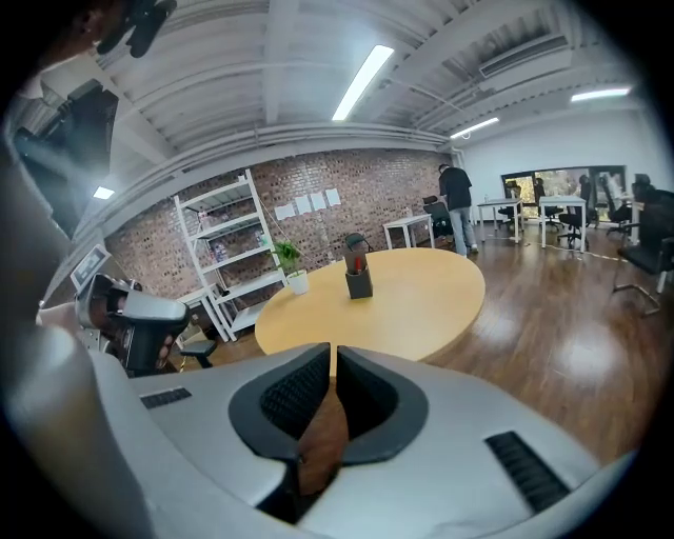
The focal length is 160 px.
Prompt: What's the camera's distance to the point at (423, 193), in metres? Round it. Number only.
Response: 3.2

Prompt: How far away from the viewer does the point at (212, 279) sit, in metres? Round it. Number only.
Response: 2.1

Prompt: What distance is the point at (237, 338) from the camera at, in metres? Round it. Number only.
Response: 1.8

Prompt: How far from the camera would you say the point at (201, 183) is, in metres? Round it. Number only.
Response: 1.8

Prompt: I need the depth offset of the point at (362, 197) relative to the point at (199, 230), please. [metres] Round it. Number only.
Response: 0.8

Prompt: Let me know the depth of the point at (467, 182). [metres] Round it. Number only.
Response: 1.7

